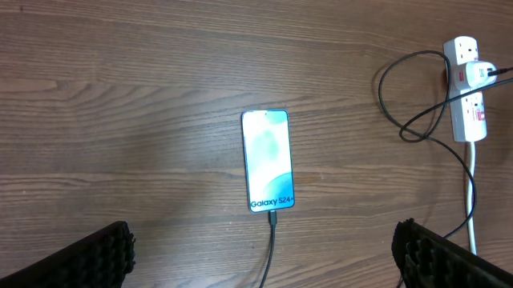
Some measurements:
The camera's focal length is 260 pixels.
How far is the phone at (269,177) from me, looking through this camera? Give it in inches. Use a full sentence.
From the lens, the phone at (269,177) is about 16.2 in away.
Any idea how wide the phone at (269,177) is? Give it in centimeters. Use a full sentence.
The physical width of the phone at (269,177) comes out to 7.3 cm.
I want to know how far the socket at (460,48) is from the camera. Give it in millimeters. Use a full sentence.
Looking through the camera, the socket at (460,48) is about 503 mm away.
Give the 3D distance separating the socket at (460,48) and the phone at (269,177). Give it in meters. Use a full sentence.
The estimated distance from the phone at (269,177) to the socket at (460,48) is 0.456 m.
